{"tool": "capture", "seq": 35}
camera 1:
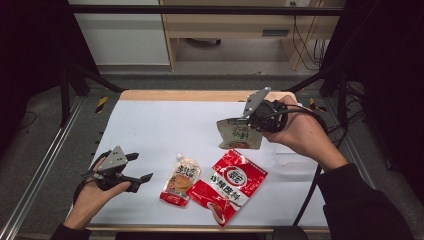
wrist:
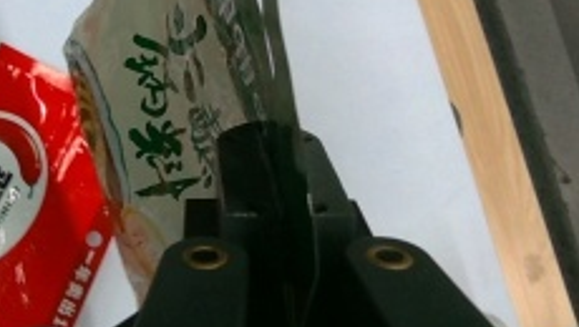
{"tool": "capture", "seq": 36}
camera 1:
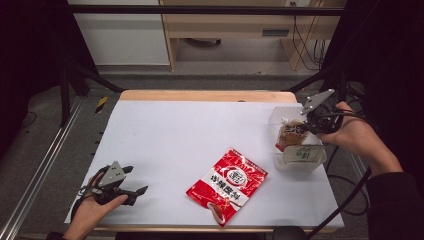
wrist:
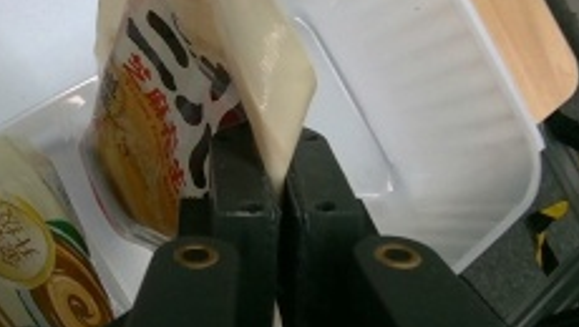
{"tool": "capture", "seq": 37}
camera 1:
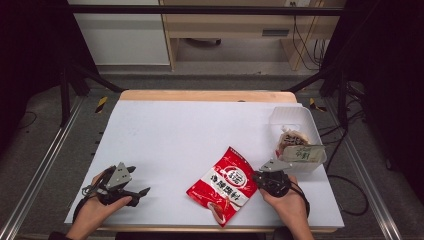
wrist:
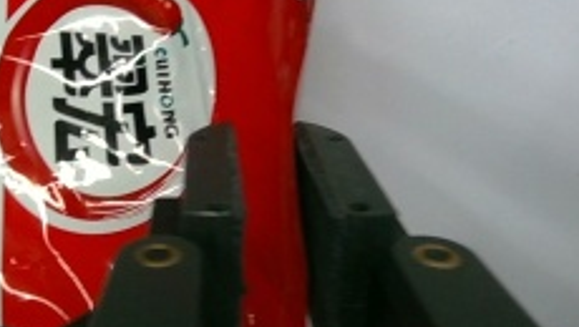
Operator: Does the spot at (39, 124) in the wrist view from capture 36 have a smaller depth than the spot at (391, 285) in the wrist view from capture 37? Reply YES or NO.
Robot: NO.
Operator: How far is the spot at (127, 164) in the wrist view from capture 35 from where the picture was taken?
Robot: 0.174 m.
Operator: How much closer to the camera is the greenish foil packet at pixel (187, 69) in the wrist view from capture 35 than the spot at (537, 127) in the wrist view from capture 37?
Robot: 0.033 m.
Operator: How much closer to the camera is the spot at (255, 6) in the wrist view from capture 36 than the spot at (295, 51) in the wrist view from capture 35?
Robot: 0.293 m.
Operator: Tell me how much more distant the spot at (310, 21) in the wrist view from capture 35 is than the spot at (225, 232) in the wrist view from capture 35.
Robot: 0.310 m.
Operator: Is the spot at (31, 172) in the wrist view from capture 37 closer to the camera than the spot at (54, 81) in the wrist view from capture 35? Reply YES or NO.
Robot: YES.
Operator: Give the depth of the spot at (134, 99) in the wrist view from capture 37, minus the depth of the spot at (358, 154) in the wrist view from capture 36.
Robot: -0.187 m.
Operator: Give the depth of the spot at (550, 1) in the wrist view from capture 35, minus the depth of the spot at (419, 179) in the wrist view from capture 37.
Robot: 1.400 m.
